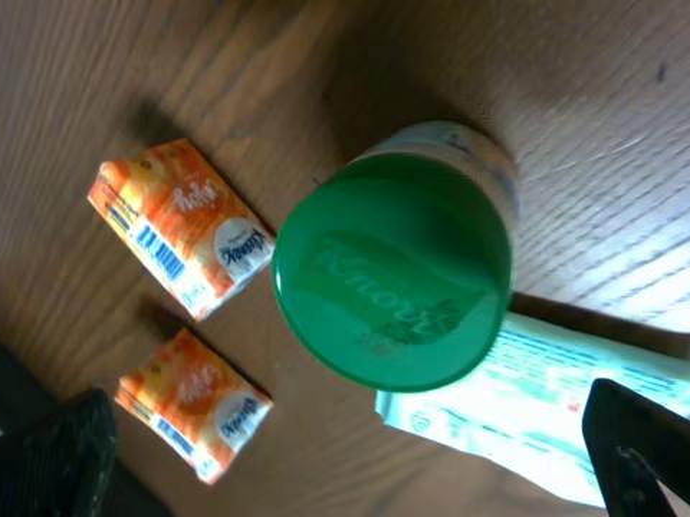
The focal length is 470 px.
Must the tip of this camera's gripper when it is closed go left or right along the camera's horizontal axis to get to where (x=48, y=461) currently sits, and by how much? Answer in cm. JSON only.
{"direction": "left", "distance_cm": 4.7}

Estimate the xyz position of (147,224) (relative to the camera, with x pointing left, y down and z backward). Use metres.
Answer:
(0.083, -0.014, -0.195)

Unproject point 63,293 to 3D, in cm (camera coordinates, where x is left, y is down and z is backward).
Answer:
(19.9, 2.5, -32.6)

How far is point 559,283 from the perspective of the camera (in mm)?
192

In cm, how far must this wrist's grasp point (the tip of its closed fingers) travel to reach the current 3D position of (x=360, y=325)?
4.0

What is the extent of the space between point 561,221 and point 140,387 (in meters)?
0.223

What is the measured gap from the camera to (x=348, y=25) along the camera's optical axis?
0.597ft

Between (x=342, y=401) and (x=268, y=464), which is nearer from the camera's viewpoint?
(x=342, y=401)

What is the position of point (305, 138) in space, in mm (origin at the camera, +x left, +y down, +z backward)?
(18, -54, -209)

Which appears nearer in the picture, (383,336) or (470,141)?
(383,336)

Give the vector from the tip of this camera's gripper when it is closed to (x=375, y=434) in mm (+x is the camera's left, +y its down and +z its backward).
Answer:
(-19, 66, -171)

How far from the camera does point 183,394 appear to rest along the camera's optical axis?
0.843ft

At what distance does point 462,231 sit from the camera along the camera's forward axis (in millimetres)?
113

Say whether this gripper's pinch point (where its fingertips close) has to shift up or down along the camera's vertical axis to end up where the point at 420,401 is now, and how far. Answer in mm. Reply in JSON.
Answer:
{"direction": "down", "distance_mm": 33}

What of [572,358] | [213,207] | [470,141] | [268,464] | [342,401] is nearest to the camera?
[470,141]

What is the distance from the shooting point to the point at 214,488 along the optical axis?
35.5cm

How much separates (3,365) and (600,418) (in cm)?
44.6

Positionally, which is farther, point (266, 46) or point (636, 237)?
point (266, 46)

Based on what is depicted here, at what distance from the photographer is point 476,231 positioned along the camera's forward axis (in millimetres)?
113

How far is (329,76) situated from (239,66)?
0.144 ft

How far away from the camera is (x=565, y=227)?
182mm

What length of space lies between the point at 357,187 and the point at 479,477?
20.1 cm

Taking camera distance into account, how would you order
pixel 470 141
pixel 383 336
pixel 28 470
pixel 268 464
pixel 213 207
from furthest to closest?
pixel 268 464 > pixel 213 207 > pixel 470 141 > pixel 383 336 > pixel 28 470

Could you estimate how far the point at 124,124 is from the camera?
0.244m

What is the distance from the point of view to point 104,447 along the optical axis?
0.092 meters

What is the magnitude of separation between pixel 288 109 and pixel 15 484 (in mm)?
172

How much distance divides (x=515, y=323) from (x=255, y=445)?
20.5 centimetres
